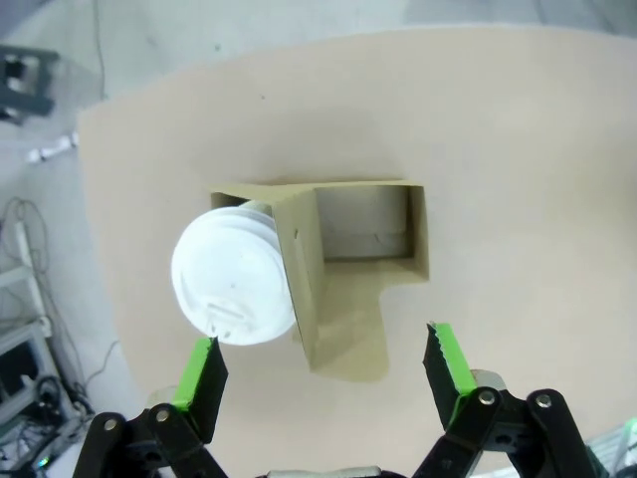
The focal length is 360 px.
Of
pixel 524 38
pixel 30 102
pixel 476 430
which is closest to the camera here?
pixel 476 430

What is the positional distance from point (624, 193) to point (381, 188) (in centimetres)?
32.8

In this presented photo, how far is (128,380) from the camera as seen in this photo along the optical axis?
1.614m

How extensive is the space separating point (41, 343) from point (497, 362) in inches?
86.72

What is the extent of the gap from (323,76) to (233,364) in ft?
1.163

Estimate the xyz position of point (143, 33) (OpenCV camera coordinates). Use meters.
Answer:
(-0.763, -0.922, 1.257)

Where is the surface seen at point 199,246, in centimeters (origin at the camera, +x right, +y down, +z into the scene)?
(-7.1, 0.1, 20.7)

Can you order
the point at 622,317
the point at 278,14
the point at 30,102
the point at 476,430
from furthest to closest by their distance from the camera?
the point at 30,102, the point at 278,14, the point at 622,317, the point at 476,430

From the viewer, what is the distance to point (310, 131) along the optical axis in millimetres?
369

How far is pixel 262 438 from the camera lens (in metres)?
0.441

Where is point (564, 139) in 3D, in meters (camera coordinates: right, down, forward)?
(0.287, -0.122, 0.339)

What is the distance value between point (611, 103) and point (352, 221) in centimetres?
37.4

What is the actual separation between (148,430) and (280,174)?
0.318 m

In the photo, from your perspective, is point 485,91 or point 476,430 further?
point 485,91

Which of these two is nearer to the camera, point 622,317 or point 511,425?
point 511,425

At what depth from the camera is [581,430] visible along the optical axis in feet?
1.307

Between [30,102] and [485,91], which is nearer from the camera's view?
[485,91]

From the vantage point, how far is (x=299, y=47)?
1.158ft

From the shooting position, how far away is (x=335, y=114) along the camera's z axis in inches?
14.29

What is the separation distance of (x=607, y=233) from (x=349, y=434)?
1.391 feet

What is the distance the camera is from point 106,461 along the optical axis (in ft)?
0.234

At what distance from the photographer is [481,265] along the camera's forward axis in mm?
374

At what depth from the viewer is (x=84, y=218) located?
148.0 cm
